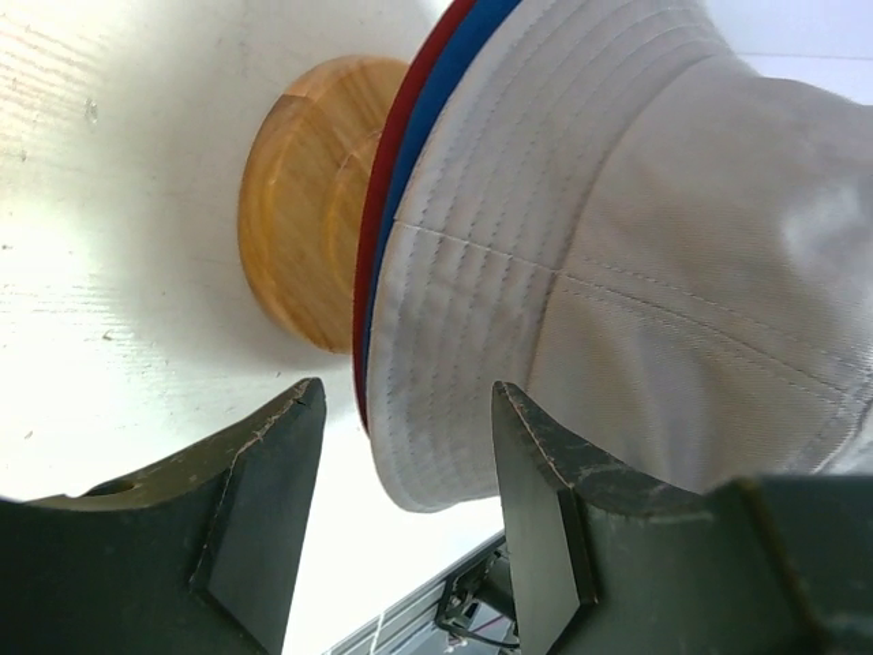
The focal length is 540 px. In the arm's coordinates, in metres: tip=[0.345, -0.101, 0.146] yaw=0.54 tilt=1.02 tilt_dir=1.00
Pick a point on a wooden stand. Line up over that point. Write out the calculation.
Wooden stand: pixel (314, 150)
Going straight down, the gripper lands at: (152, 288)
Offset right in the picture ≈ 0.073 m
Offset up in the picture ≈ 0.045 m
Picture right, in the arm's axes = (cos(yaw), sin(yaw)) = (cos(0.54), sin(0.54)) = (0.858, 0.514)
Picture up, in the arm's axes = (-sin(yaw), cos(yaw)) = (-0.514, 0.858)
Move = offset right × picture right + offset up × picture up = 0.073 × (0.858, 0.514) + 0.045 × (-0.514, 0.858) = (0.040, 0.076) m
Target = tip + move = (0.345, -0.101) + (0.040, 0.076) = (0.385, -0.025) m
Distance to move = √(0.040² + 0.076²) = 0.086 m
Lined up already (within 0.02 m)? 0.086 ≥ 0.02, so no
